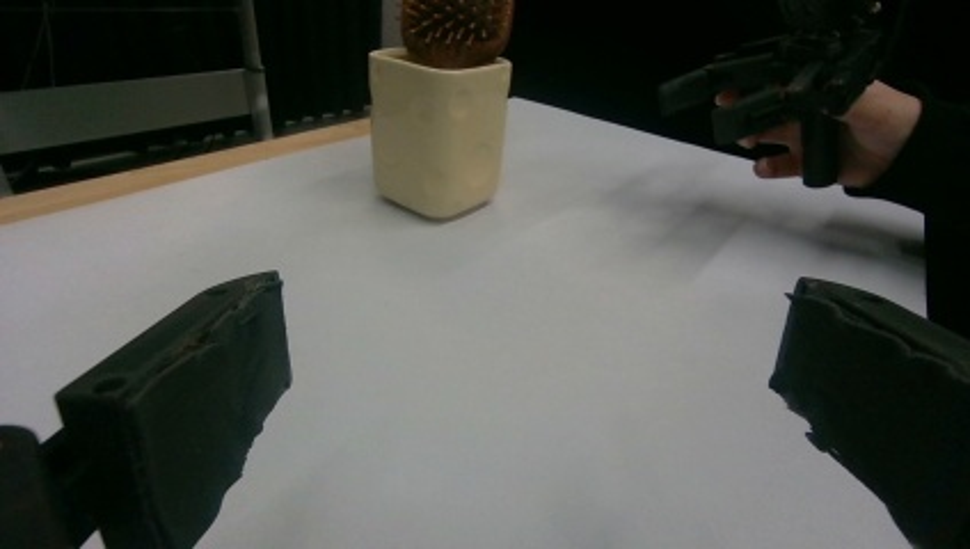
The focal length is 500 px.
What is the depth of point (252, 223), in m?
0.36
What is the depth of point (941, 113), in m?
0.34
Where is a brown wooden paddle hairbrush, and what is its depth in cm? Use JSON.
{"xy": [456, 30], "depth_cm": 32.9}
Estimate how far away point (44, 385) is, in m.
0.22
